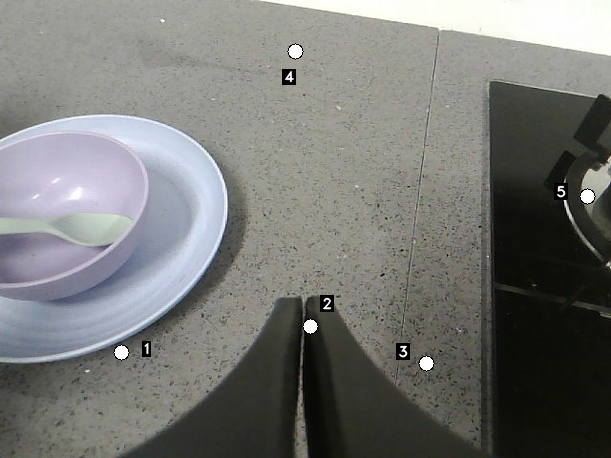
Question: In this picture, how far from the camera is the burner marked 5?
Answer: ~401mm

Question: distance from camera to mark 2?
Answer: ~99mm

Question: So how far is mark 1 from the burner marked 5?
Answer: ~384mm

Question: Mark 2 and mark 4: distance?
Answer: ~502mm

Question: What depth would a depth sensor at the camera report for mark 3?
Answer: ~306mm

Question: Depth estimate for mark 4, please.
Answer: ~553mm

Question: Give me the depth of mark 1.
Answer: ~304mm

